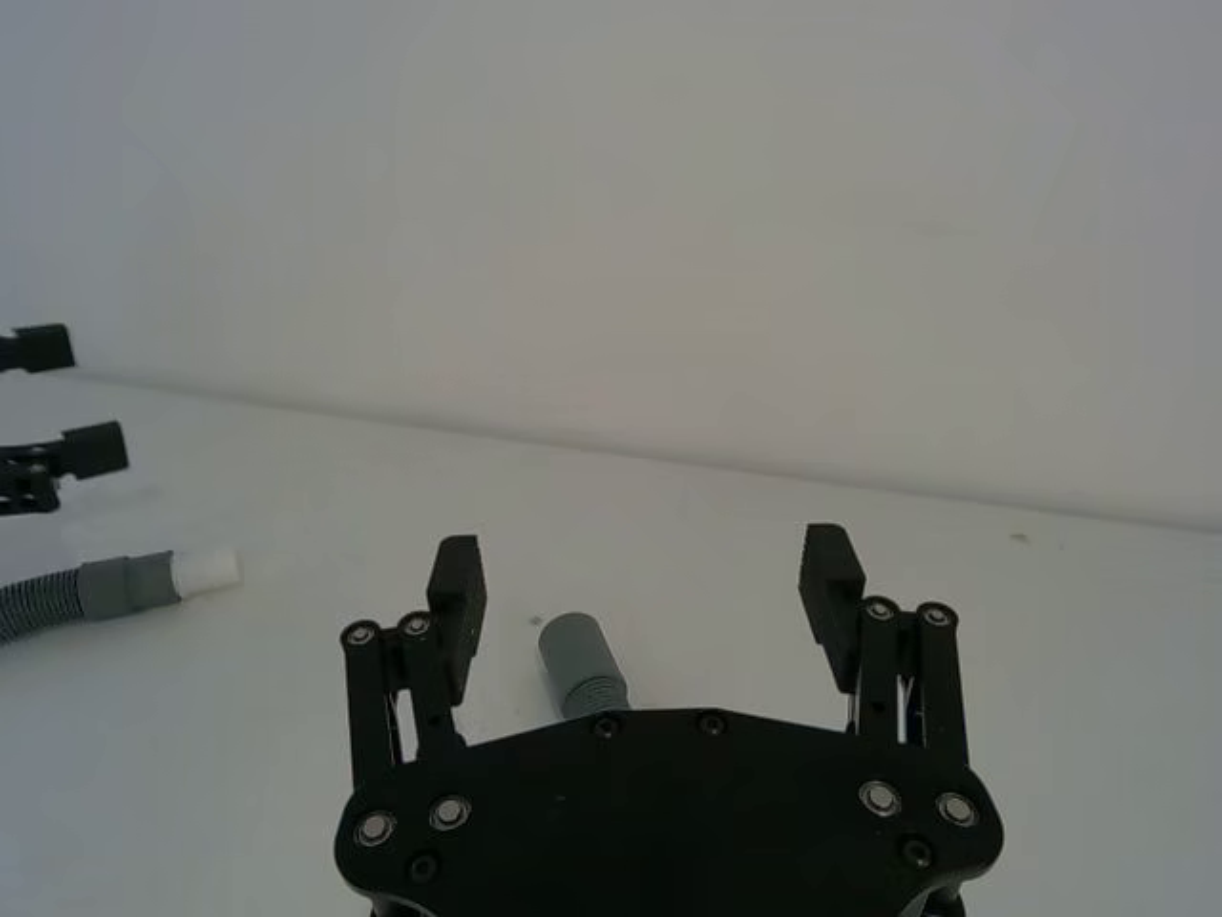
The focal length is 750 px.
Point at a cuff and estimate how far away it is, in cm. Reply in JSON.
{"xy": [577, 663], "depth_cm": 26.4}
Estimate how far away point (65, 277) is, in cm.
47.3
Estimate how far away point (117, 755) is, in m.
0.27
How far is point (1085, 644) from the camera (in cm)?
30.2
